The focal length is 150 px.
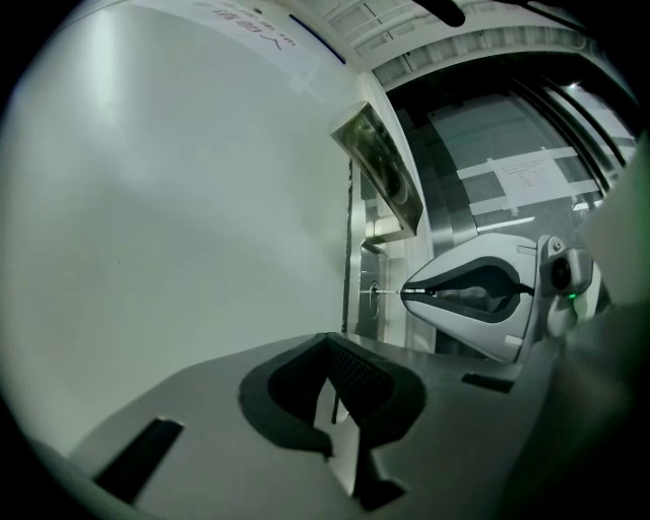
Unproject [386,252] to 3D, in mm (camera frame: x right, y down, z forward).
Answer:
(75, -9, 184)

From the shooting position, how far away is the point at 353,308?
0.432 ft

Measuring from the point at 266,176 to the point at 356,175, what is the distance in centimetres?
12.3

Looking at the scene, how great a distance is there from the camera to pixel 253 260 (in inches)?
3.23

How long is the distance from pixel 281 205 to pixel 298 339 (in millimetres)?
92

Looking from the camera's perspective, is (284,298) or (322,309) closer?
(284,298)

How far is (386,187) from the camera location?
91mm

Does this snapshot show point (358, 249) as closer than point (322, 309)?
No

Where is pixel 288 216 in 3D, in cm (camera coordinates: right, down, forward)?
(-2.6, -3.0, 10.3)

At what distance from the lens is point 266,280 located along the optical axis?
87 mm

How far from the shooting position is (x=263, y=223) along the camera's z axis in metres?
0.09

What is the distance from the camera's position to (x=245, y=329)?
0.239ft

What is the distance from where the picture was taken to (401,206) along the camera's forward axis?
0.11 m

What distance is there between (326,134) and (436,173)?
636 millimetres

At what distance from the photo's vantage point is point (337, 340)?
96mm

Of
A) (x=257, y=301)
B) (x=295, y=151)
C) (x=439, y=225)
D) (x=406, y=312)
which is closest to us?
(x=257, y=301)

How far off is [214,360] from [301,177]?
0.459 ft

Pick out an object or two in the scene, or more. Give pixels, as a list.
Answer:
- thin key (397, 291)
